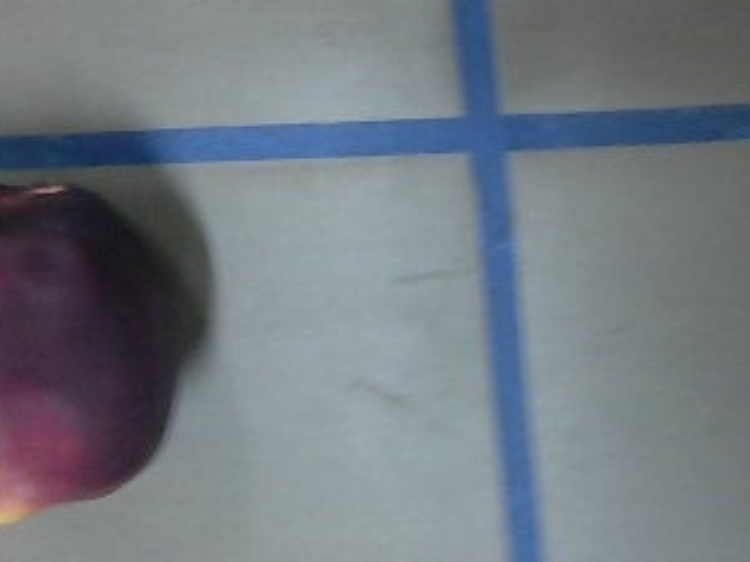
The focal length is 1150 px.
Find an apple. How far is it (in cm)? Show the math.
Position in the image: (30, 330)
Opposite edges: (12, 521), (41, 184)
Size in pixels = sqrt((41 - 12)**2 + (521 - 184)**2) = 338 px
Actual size ~ 8.7 cm
Depth = focal length * actual size / size in pixels = 1150 * 8.7 / 338 = 29.6 cm
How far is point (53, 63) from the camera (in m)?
0.30
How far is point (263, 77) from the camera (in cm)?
29.5
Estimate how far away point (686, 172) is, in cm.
29.5
